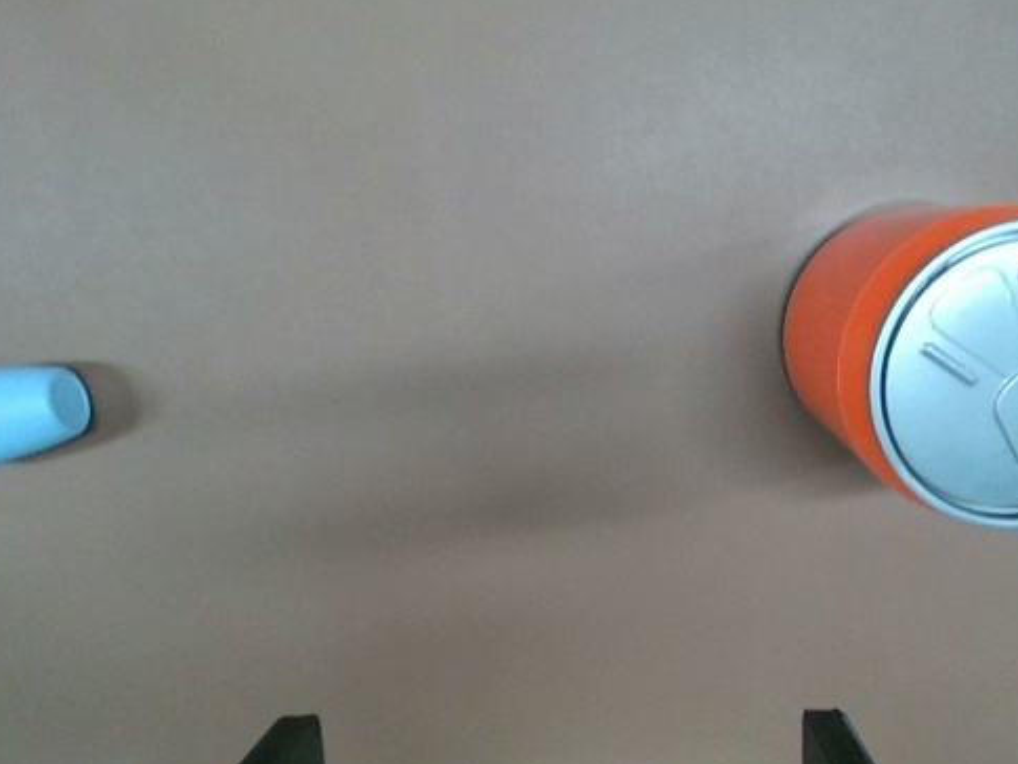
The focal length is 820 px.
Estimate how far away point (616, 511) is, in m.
0.657
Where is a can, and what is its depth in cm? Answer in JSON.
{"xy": [993, 351], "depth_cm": 41.9}
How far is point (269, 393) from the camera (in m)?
0.639
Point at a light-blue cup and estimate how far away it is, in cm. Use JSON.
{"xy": [9, 412], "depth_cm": 57.7}
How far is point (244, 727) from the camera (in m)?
0.711
